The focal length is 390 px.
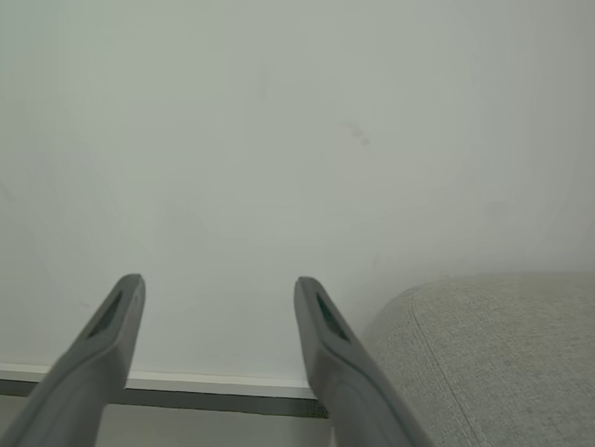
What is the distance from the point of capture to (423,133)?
44.0cm

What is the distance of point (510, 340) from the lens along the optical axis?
271mm

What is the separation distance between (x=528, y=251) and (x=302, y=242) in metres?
0.27

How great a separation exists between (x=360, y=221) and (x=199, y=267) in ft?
0.68

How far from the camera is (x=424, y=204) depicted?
471mm

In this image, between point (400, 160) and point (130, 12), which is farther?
point (400, 160)

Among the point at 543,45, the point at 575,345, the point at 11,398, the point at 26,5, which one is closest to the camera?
the point at 575,345

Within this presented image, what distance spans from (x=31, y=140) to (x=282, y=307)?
0.37 metres

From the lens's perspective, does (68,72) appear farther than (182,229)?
No

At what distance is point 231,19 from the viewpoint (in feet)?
1.25

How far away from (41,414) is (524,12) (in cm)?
48.3

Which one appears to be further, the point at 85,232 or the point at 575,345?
the point at 85,232

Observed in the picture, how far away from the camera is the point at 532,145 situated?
45.2cm

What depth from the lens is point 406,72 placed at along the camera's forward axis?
41.5 cm

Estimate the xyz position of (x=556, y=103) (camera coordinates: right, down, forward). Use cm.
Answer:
(25.5, -11.8, 43.8)

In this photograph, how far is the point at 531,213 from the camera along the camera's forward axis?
483mm

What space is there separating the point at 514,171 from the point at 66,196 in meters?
0.52

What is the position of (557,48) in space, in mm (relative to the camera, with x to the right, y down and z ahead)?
(243, -164, 417)

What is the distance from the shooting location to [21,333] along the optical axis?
0.51 metres

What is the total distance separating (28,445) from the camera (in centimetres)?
5.0

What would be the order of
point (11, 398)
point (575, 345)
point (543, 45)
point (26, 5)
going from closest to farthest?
point (575, 345) < point (26, 5) < point (543, 45) < point (11, 398)

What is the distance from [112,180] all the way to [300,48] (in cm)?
25.3

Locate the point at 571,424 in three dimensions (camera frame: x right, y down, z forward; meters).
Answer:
(0.141, 0.104, 0.209)
